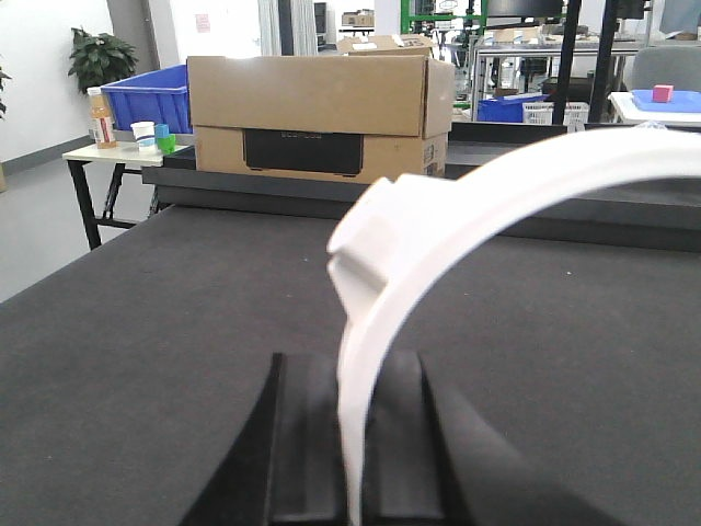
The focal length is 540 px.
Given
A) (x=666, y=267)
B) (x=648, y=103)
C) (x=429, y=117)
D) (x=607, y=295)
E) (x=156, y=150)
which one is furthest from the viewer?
(x=648, y=103)

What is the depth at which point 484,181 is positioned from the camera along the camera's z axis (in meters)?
0.093

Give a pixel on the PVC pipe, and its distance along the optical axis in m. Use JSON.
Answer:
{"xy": [438, 235], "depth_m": 0.087}

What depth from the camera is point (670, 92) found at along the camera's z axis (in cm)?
186.8

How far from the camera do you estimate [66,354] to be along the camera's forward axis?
26.22 inches

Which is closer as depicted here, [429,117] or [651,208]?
[651,208]

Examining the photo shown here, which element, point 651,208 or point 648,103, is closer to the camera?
point 651,208

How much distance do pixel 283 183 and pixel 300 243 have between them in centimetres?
14.8

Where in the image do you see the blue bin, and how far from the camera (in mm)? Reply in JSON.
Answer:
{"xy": [154, 92], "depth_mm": 1653}

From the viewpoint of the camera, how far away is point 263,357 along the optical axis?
2.083 ft

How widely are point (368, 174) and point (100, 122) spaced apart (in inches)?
48.23

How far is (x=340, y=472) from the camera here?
0.080 m

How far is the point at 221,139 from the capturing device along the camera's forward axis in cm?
104.6

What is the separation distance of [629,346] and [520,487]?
0.636 metres

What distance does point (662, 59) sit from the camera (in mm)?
2348

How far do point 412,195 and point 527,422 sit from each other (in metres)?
0.489

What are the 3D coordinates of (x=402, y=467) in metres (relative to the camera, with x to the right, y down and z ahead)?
(0.008, 0.034, 0.083)

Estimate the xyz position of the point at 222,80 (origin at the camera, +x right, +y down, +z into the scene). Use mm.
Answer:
(-234, -306, 1004)

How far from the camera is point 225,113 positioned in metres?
1.021

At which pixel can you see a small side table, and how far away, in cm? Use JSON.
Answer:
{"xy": [111, 153], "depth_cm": 168.6}
